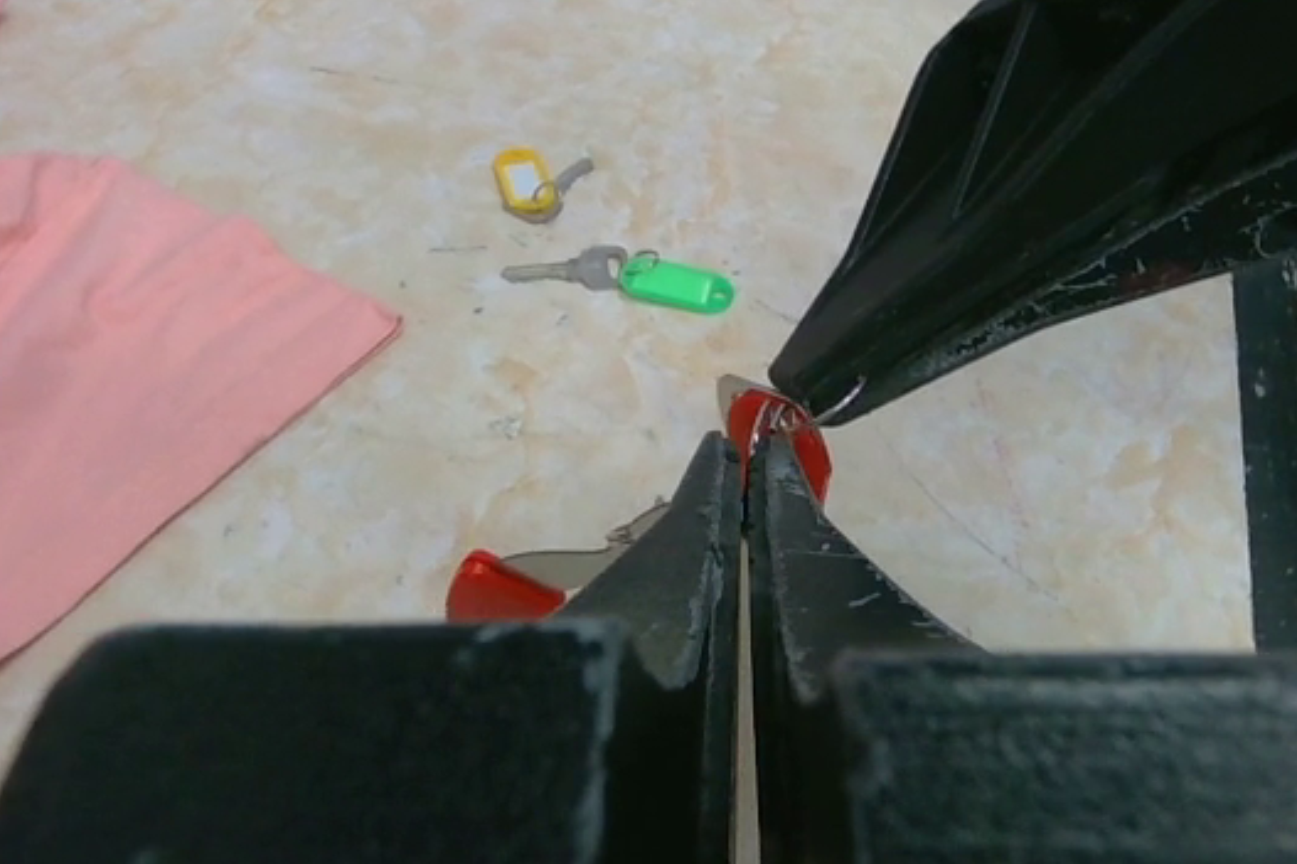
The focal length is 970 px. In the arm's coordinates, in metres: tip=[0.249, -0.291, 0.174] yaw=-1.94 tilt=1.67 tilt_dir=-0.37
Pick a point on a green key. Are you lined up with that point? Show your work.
Green key: at (658, 281)
Where the gripper would land if lowered vertically: (736, 830)
Error right in the picture ≈ -0.036 m
Error up in the picture ≈ 0.211 m
Picture right, in the arm's axes = (cos(yaw), sin(yaw)) = (cos(-1.94), sin(-1.94)) = (-0.361, -0.933)
Picture up, in the arm's axes = (-sin(yaw), cos(yaw)) = (0.933, -0.361)
Move = error right · picture right + error up · picture up = -0.036 · (-0.361, -0.933) + 0.211 · (0.933, -0.361) = (0.210, -0.043) m
New position = tip + move = (0.249, -0.291) + (0.210, -0.043) = (0.459, -0.334) m
Length of the move = √(0.210² + (-0.043)²) = 0.214 m
Lined up (within 0.02 m)? 0.214 ≥ 0.02, so no
